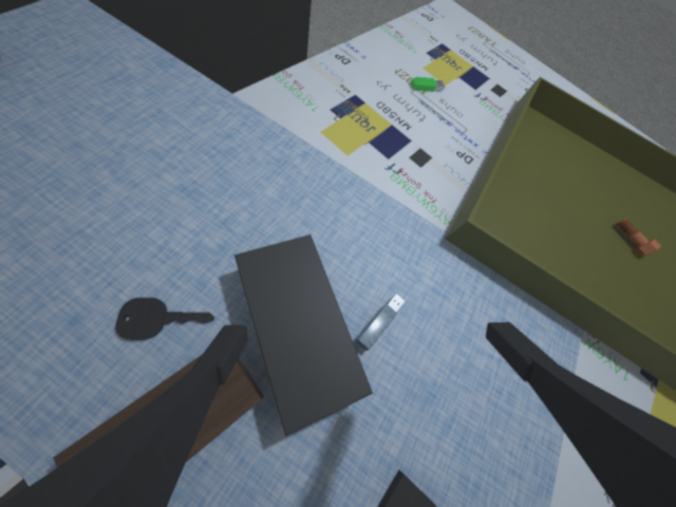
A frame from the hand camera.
<question>Which is farther out, the point at column 433, row 280 or the plug at column 379, row 323?</question>
<answer>The point at column 433, row 280</answer>
<question>Which of the tray at column 575, row 220 and the key at column 151, row 318 is at the front, depth-wise?</question>
<answer>The key</answer>
<question>Estimate depth: the bolt at column 638, row 239. (in m)</question>
<answer>About 0.275 m</answer>
